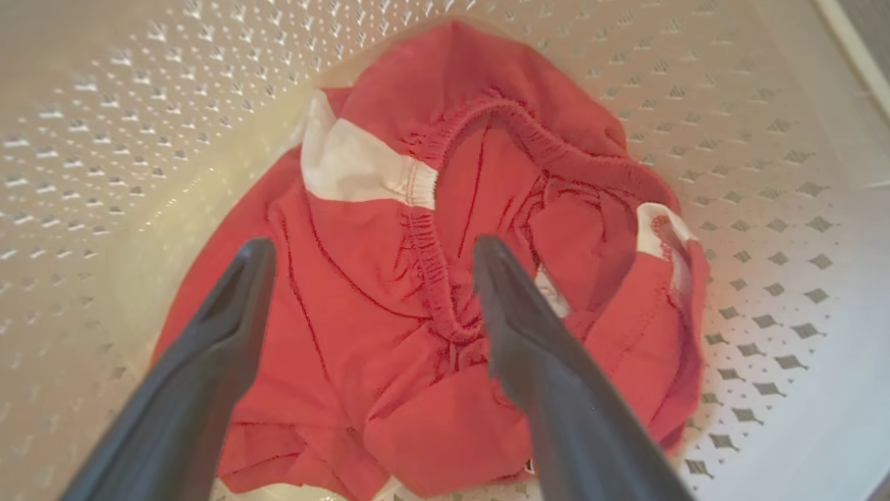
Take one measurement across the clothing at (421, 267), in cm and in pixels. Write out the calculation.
Real size ≈ 19.0 cm
Edges: (378, 57), (468, 489)
Size in the image = √((468 − 378)² + (489 − 57)²) = 441 px
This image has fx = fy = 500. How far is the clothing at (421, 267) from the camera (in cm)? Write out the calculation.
Depth = focal length × real size / size in the image = 500 × 19.0 / 441 = 21.5 cm
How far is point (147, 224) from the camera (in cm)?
21.3
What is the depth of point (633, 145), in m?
0.22
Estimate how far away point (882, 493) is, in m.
0.13
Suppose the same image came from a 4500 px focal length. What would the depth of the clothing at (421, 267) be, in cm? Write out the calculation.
Depth = focal length × real size / size in the image = 4500 × 19.0 / 441 = 193.9 cm
